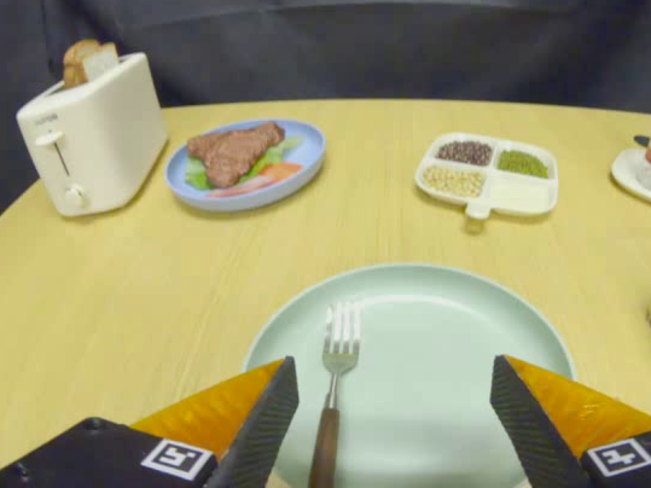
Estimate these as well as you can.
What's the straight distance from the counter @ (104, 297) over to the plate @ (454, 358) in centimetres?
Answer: 29.7cm.
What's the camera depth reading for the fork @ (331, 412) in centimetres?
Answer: 19.9cm.
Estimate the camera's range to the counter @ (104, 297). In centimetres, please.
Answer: 31.1cm.
